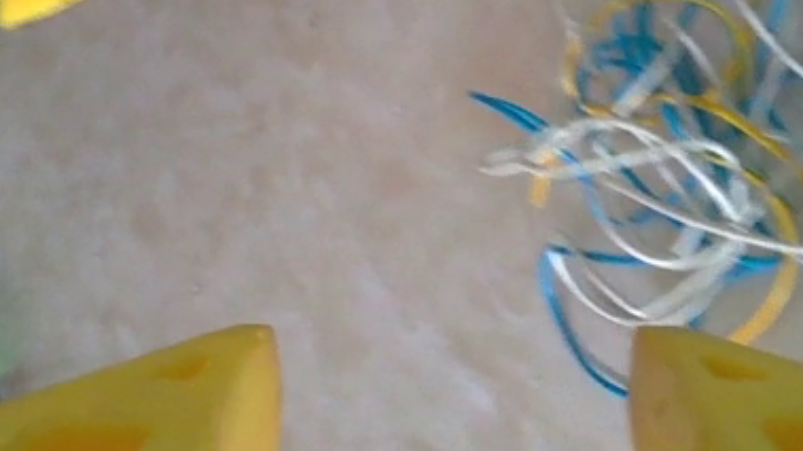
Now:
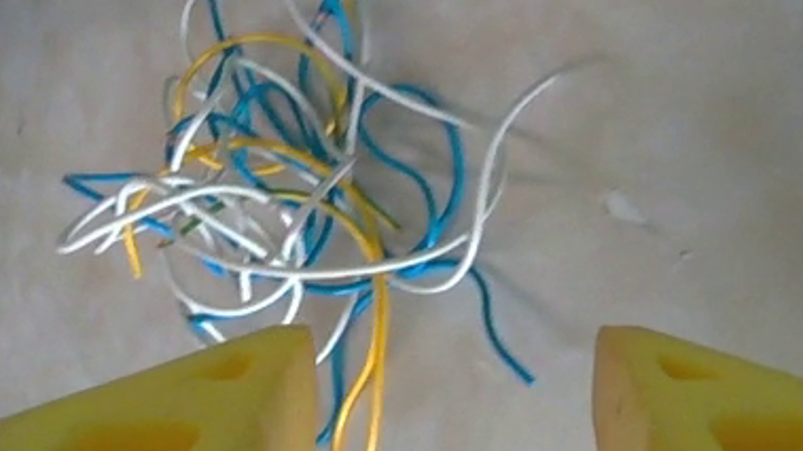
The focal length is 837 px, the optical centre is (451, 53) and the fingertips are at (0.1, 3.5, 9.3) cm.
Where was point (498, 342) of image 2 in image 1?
out of view
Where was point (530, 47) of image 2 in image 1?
out of view
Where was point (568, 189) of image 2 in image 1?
out of view
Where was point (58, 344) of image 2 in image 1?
[343, 238]
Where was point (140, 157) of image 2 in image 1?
[469, 80]
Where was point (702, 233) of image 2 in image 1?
out of view
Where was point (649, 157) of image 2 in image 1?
out of view
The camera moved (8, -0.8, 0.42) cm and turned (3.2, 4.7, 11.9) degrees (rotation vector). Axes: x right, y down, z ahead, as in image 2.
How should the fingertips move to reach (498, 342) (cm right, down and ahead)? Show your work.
In image 1: out of view, so can't triangulate
Estimated depth ≈ 17.0 cm
Right of the camera = (x - centre x) · depth / focal length = (498 - 451) · 17.0 / 837 = 1.0 cm
Down from the camera = (y - centre y) · depth / focal length = (342 - 53) · 17.0 / 837 = 5.9 cm
From the fingertips = (right, down, depth) - fingertips = (1.0, 5.9, 17.0) - (0.1, 3.5, 9.3) = (0.9, 2.4, 7.7) cm
Between the fingers? no
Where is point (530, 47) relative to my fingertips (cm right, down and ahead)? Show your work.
In image 1: out of view, so can't triangulate
Estimated depth ≈ 18.1 cm
Right of the camera = (x - centre x) · depth / focal length = (530 - 451) · 18.1 / 837 = 1.7 cm
Down from the camera = (y - centre y) · depth / focal length = (47 - 53) · 18.1 / 837 = -0.1 cm
From the fingertips = (right, down, depth) - fingertips = (1.7, -0.1, 18.1) - (0.1, 3.5, 9.3) = (1.6, -3.6, 8.8) cm
Between the fingers? no
